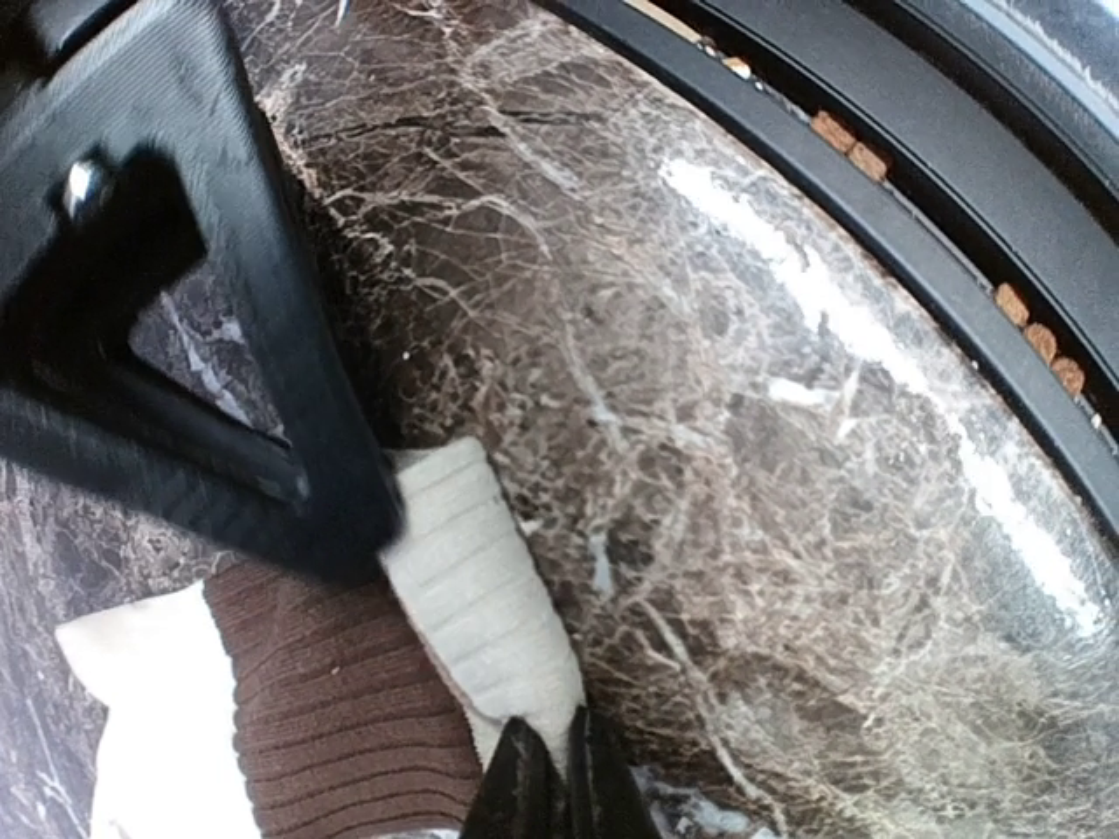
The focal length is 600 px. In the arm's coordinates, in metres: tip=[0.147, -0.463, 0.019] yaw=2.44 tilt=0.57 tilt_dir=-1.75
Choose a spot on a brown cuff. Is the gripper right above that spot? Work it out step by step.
Brown cuff: at (355, 750)
Going straight down, the gripper lands at: (571, 723)
Gap right in the picture ~ -0.045 m
Gap up in the picture ~ -0.013 m
Picture right, in the arm's axes = (cos(yaw), sin(yaw)) = (cos(2.44), sin(2.44)) = (-0.764, 0.645)
Picture up, in the arm's axes = (-sin(yaw), cos(yaw)) = (-0.645, -0.764)
Move = gap right * picture right + gap up * picture up = -0.045 * (-0.764, 0.645) + (-0.013) * (-0.645, -0.764) = (0.043, -0.019) m
Target = tip + move = (0.147, -0.463) + (0.043, -0.019) = (0.190, -0.482) m
Length of the move = sqrt(0.043**2 + (-0.019)**2) = 0.047 m
Lined up (within 0.02 m)? 0.047 >= 0.02, so no
